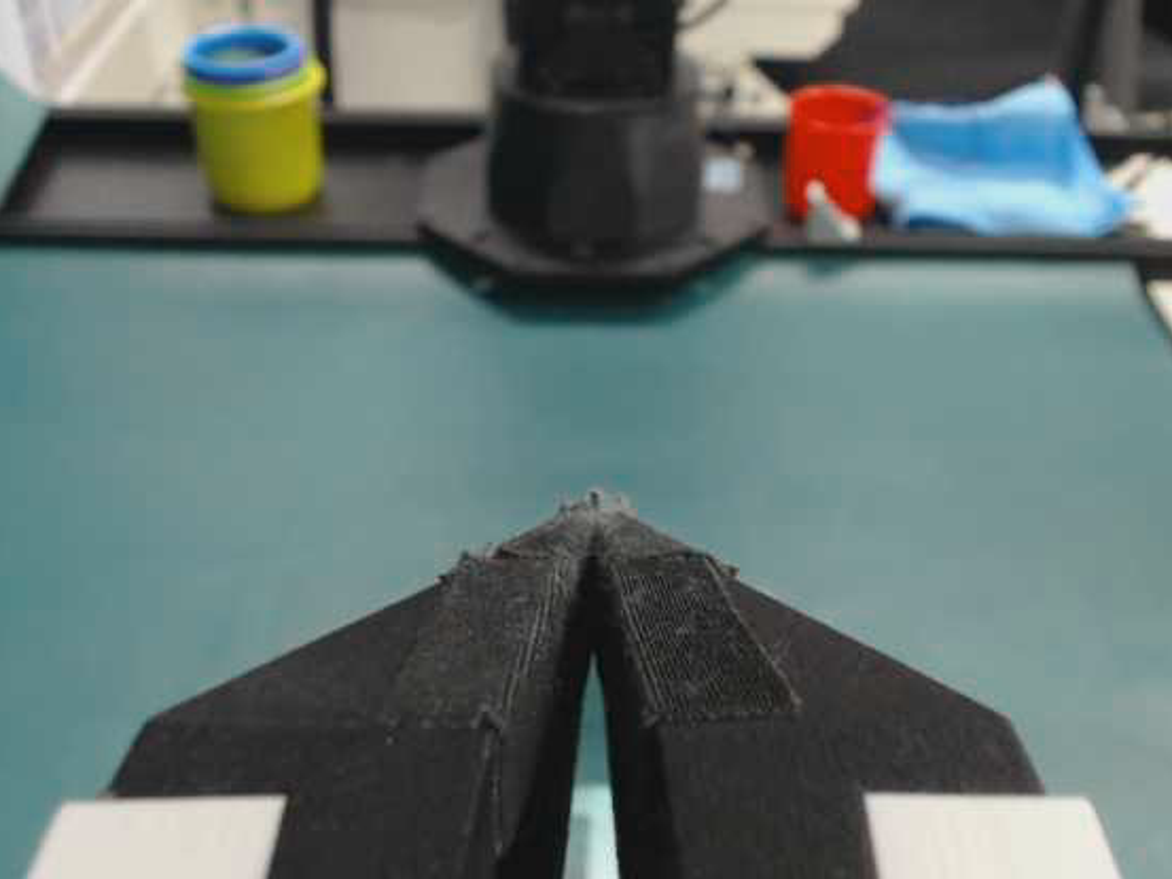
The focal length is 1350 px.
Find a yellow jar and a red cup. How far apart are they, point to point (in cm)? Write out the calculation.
Yellow jar: pixel (257, 117), depth ~ 82.0 cm
Red cup: pixel (838, 142), depth ~ 82.6 cm
Difference across the image ~ 35.5 cm
Depth difference = 82.6 - 82.0 = 0.6 cm
Distance = sqrt(difference across the image**2 + depth difference**2) = sqrt(35.5**2 + 0.6**2) = 35.5 cm
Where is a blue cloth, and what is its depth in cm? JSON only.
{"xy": [1001, 159], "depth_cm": 90.3}
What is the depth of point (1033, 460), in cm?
67.1
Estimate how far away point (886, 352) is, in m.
0.765
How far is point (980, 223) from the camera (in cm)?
85.3
